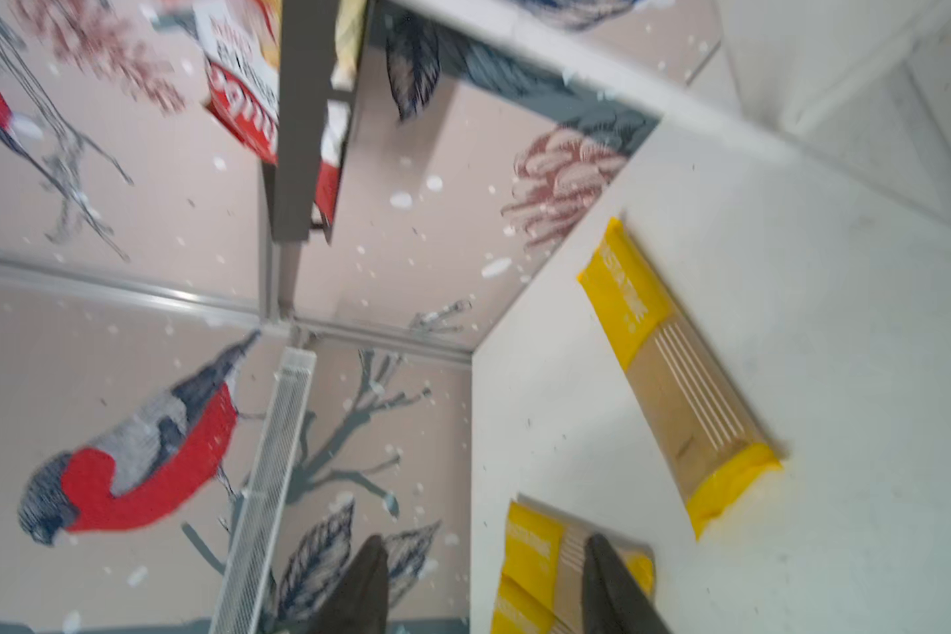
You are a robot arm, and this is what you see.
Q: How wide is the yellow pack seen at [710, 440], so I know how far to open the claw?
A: 7.7 centimetres
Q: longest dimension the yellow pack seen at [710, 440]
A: 29.3 centimetres
